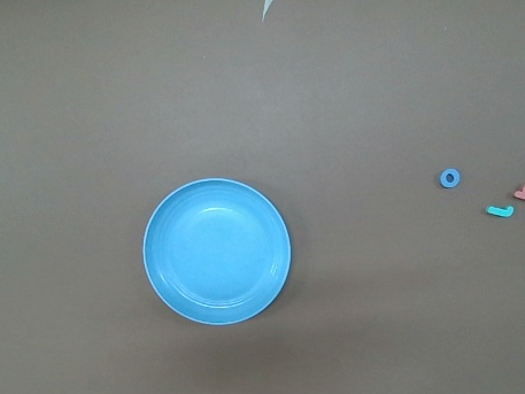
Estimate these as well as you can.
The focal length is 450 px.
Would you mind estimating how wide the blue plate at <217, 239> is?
~7.7 inches.
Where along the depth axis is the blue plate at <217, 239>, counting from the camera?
~23.9 inches.
